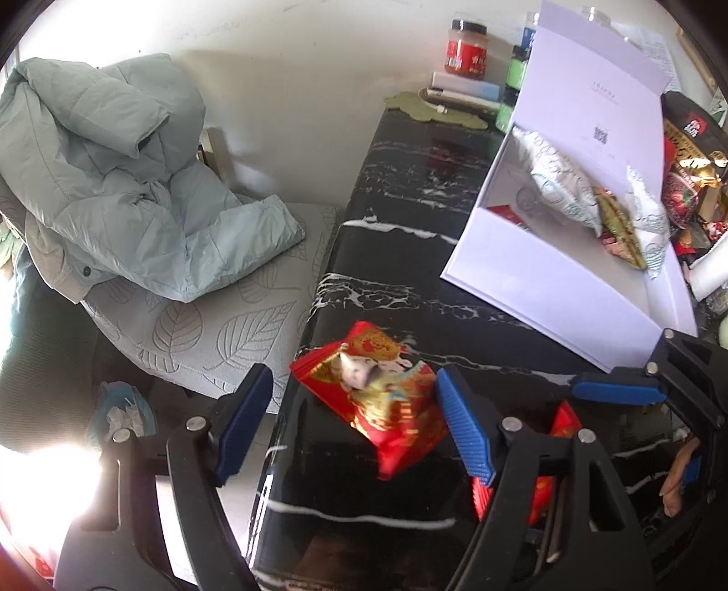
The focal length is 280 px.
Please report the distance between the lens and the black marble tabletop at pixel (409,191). Estimated at 9.1 inches.
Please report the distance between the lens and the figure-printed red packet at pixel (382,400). Estimated at 4.1 inches.
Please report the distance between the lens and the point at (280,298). Estimated at 19.7 inches.
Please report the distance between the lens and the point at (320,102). Estimated at 18.8 inches.
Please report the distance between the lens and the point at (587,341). Estimated at 5.2 inches.
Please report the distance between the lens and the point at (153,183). Estimated at 16.5 inches.
